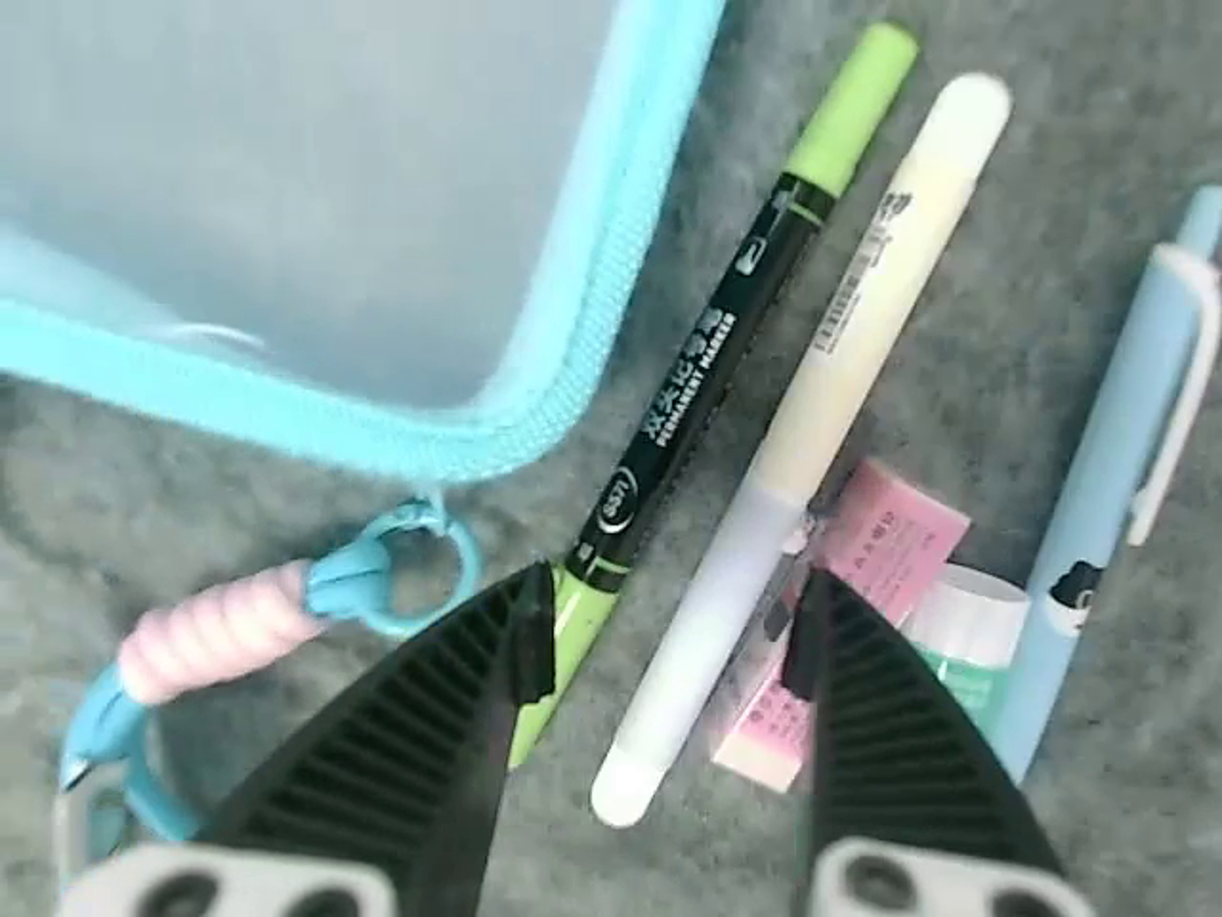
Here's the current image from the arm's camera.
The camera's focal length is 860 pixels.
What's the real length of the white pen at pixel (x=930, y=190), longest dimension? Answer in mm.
147 mm

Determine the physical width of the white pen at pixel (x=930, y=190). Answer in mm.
12 mm

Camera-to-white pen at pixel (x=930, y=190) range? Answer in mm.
139 mm

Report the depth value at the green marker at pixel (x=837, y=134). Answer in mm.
138 mm

